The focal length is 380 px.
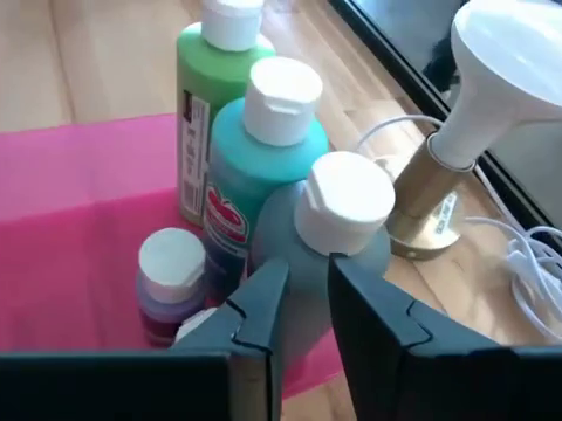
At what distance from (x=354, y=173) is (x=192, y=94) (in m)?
0.106

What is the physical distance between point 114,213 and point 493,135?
0.260 metres

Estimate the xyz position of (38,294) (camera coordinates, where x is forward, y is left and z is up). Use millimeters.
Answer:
(231, 149, -51)

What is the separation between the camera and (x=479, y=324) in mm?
286

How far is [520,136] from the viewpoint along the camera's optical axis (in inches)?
78.56

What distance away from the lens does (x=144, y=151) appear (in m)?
0.262

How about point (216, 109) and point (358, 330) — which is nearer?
point (358, 330)

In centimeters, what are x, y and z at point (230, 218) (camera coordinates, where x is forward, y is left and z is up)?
(17.0, 2.3, -0.3)

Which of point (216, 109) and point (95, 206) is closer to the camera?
point (216, 109)

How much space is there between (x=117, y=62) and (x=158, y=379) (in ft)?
1.303

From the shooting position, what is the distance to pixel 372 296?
0.251ft

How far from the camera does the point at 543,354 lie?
35 millimetres

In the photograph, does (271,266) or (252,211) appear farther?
(252,211)

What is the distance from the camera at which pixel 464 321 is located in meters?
0.285

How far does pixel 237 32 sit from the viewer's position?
0.541 ft

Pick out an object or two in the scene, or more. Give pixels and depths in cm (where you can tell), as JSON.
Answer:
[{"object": "teal bottle", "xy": [260, 165], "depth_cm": 14.5}, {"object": "green bottle", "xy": [210, 107]}, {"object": "grey-blue bottle", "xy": [335, 235], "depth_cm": 11.1}]

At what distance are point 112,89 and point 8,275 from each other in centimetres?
18.8

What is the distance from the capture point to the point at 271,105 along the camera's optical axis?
13.3cm
